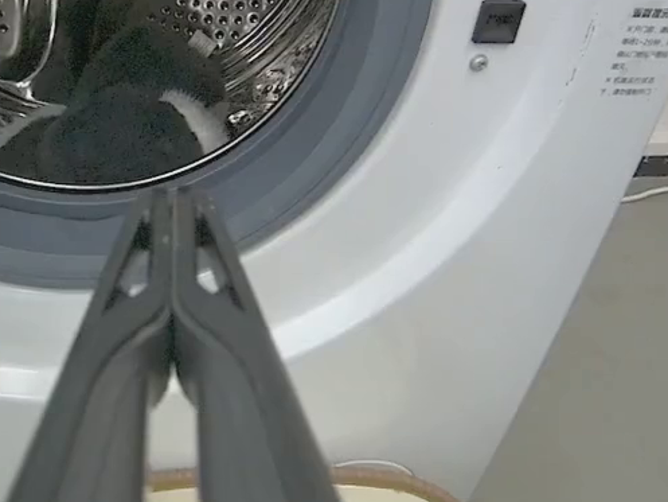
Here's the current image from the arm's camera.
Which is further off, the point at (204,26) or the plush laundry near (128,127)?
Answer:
point at (204,26)
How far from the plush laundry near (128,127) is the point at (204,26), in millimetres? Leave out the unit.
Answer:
227
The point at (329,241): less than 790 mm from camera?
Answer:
Yes.
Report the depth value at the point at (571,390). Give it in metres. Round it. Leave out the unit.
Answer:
0.82
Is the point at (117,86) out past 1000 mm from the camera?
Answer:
No.
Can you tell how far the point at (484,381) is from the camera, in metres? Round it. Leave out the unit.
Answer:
0.49
